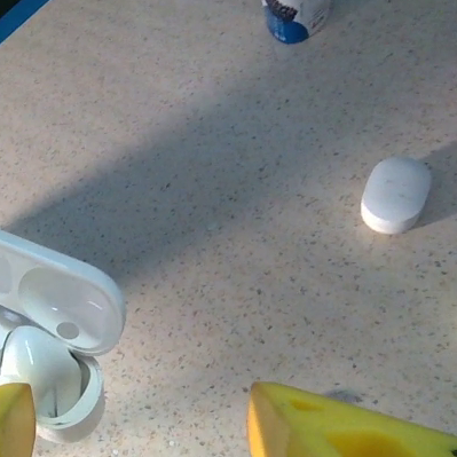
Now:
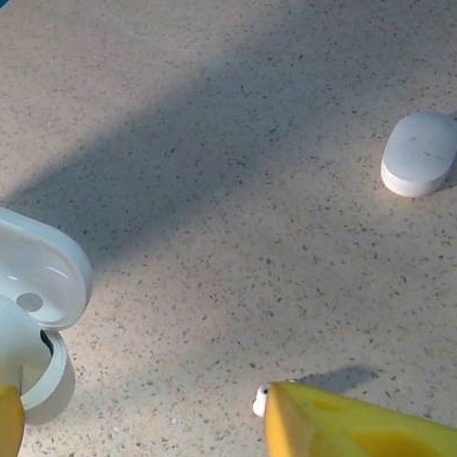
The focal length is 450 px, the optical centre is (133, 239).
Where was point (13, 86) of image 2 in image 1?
[13, 118]
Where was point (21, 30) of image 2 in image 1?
[21, 65]
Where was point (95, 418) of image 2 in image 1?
[95, 441]
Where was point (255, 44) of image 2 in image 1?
[245, 87]
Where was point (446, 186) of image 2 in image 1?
[419, 224]
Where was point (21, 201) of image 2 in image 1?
[21, 229]
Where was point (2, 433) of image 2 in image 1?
on the gripper
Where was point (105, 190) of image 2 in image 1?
[104, 221]
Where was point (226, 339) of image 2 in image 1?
[220, 365]
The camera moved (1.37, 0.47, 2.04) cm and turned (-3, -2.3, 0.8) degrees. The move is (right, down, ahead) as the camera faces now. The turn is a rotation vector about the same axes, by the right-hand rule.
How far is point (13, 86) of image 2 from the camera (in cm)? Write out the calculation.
Match in image 1: (13, 118)
Lens distortion: small
Corrected for the turn = (13, 118) rotated by (3, 2.3, -0.8) degrees = (29, 95)
Shift in x = 29 − 13 = 16 px
Pixels from centre = 29 − 133 = -104 px
Depth = (focal length × move right − pixels from centre × move ahead) ÷ shift = (450 × 1.37 − (-104) × 2.04) ÷ 16 = (616.5 − (-212.16)) ÷ 16 = 828.66 ÷ 16 = 51.8 cm
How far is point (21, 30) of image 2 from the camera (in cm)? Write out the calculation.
Match in image 1: (21, 65)
Lens distortion: small
Corrected for the turn = (21, 65) rotated by (3, 2.3, -0.8) degrees = (35, 41)
Shift in x = 35 − 21 = 14 px
Pixels from centre = 35 − 133 = -98 px
Depth = (focal length × move right − pixels from centre × move ahead) ÷ shift = (450 × 1.37 − (-98) × 2.04) ÷ 14 = (616.5 − (-199.92)) ÷ 14 = 816.42 ÷ 14 = 58.3 cm
